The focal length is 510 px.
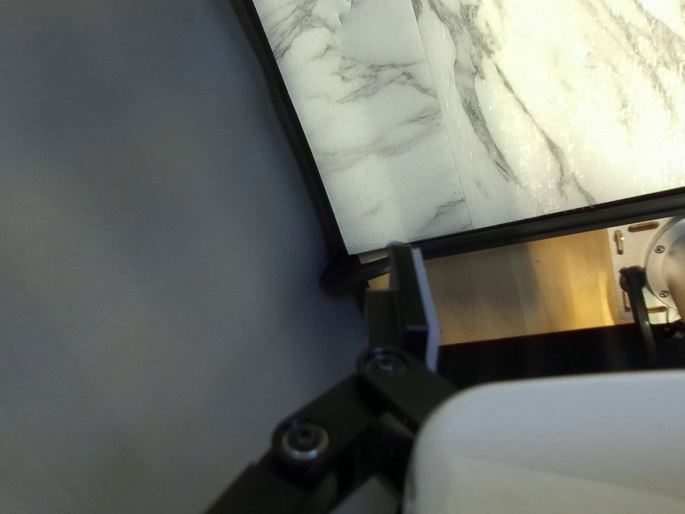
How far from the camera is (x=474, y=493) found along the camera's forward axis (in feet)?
0.207

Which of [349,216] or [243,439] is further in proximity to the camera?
[349,216]

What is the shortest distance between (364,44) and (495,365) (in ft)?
1.346

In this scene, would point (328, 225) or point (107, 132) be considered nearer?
point (107, 132)

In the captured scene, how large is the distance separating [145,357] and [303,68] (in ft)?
1.135

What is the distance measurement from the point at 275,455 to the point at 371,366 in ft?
0.081

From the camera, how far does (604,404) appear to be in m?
0.072

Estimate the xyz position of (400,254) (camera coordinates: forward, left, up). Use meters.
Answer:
(0.133, -0.015, 0.001)

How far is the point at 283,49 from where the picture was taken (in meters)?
0.553

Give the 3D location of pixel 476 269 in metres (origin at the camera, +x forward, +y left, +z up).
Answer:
(0.620, -0.163, -0.015)

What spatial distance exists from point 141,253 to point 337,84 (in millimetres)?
290

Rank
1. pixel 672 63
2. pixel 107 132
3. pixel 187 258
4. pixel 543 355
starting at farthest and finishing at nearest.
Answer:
1. pixel 543 355
2. pixel 672 63
3. pixel 187 258
4. pixel 107 132

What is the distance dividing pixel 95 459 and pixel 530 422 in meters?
0.322

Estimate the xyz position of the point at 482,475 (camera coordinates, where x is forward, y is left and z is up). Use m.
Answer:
(0.065, -0.018, -0.028)

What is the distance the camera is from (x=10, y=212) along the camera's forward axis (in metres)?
0.297

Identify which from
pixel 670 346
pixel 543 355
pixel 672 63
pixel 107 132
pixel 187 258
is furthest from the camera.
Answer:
pixel 543 355

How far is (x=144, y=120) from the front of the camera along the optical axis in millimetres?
406

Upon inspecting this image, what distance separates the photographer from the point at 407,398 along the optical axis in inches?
3.65

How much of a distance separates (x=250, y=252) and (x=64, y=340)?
0.714 feet

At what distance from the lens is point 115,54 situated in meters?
0.393

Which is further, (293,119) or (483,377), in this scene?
(483,377)

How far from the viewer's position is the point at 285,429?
92 mm

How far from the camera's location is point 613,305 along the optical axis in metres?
0.587
